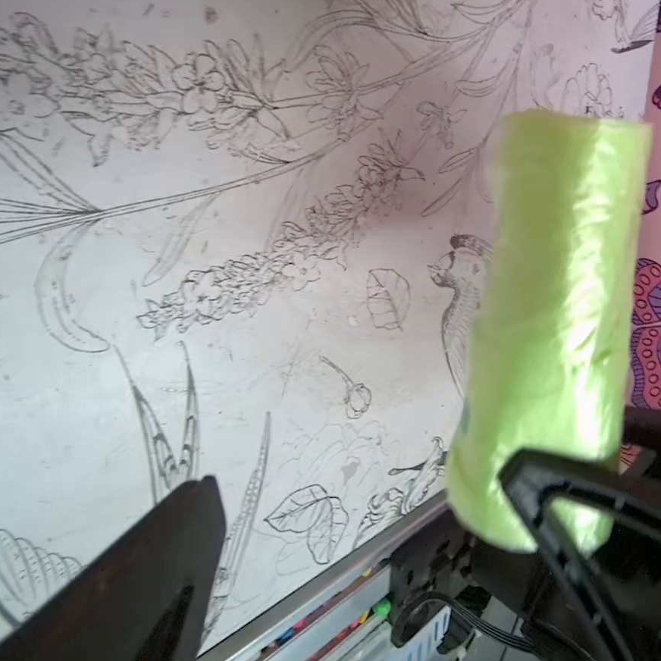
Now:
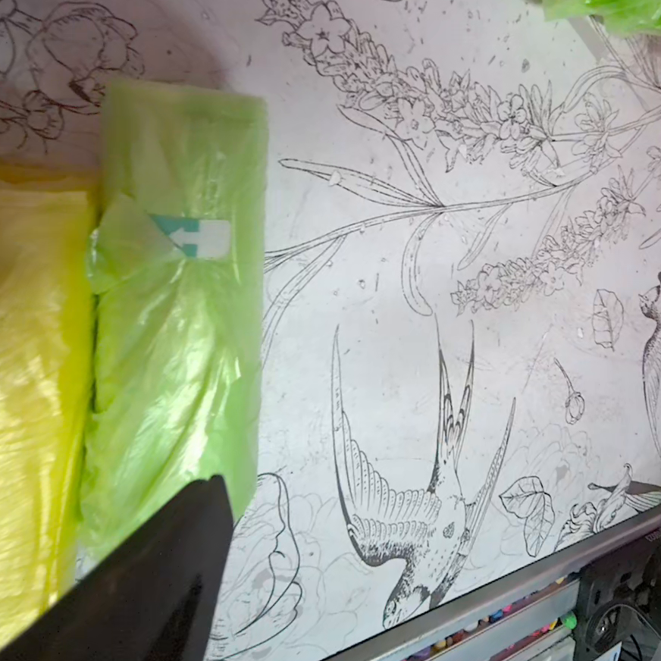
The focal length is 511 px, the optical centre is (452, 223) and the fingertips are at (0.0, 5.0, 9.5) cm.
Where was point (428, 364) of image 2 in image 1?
[116, 407]
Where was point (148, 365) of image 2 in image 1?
out of view
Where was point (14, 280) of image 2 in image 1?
out of view
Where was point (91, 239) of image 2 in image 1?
out of view
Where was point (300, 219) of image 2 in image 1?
out of view
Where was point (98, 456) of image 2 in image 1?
out of view
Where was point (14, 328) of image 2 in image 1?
out of view
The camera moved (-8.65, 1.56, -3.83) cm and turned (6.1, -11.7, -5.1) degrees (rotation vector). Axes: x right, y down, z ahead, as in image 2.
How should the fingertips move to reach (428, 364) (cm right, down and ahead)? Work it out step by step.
In image 1: (116, 407)
Lens distortion: small
With the camera's turn undone = (116, 407) rotated by (-6.1, 11.7, 5.1) degrees = (224, 423)
Disparity in x = 224 − 428 = -204 px
Pixels from centre = 224 − 452 = -228 px
Depth = (focal length × move right − pixels from centre × move ahead) ÷ disparity = (511 × (-8.65) − (-228) × (-3.83)) ÷ (-204) = (-4420.15 − 873.24) ÷ (-204) = -5293.39 ÷ (-204) = 25.9 cm
Right of the camera ≈ -1.2 cm
Down from the camera ≈ 6.7 cm
From the fingertips = (right, down, depth) − fingertips = (-1.2, 6.7, 25.9) − (0.0, 5.0, 9.5) = (-1.2, 1.7, 16.4) cm
If I closed now, would that point be between the fingertips? no
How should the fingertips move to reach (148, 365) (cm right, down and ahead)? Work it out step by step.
In image 1: out of view, so can't triangulate
Depth ≈ 13.9 cm
Right of the camera ≈ -8.2 cm
Down from the camera ≈ 3.6 cm
From the fingertips = (right, down, depth) − fingertips = (-8.2, 3.6, 13.9) − (0.0, 5.0, 9.5) = (-8.2, -1.4, 4.4) cm
If I closed now, would that point be between the fingertips? no
